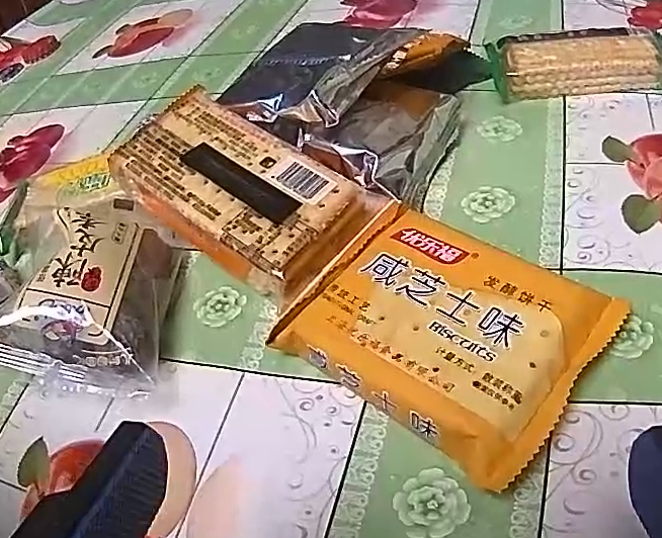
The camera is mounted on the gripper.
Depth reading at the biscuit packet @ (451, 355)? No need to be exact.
around 19 centimeters
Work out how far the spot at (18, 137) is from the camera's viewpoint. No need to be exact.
around 41 centimeters
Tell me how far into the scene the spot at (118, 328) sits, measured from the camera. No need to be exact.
around 22 centimeters
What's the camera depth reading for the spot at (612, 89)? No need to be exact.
around 30 centimeters
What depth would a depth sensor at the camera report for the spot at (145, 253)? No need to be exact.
around 25 centimeters
